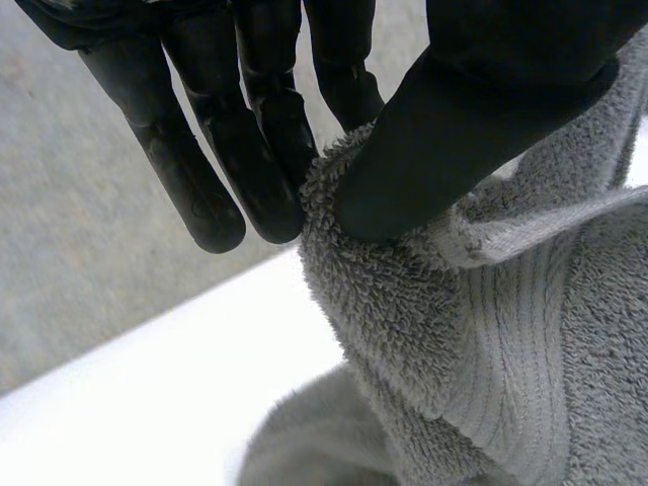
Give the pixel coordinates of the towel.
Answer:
[465, 334]

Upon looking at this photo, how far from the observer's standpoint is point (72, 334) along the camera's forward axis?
632 mm

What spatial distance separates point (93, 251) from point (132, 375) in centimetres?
22.0

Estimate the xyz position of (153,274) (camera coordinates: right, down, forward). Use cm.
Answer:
(-28.7, 4.8, 66.4)

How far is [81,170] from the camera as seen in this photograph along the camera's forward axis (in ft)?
1.948

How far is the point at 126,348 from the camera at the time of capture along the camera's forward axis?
603mm

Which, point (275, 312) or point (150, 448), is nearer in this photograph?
point (150, 448)

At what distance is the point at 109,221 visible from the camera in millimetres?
623

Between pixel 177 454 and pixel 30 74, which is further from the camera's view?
pixel 30 74

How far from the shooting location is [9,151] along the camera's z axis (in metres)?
0.554

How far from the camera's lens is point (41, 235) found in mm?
590

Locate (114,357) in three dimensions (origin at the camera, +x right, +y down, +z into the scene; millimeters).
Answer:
(-312, 166, 586)

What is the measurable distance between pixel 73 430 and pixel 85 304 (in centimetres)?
24.0

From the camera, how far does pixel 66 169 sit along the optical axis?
0.585m

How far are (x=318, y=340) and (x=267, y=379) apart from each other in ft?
0.223

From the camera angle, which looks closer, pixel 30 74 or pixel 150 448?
pixel 150 448

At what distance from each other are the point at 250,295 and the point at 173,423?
0.249 metres

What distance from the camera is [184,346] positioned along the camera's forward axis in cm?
54.0
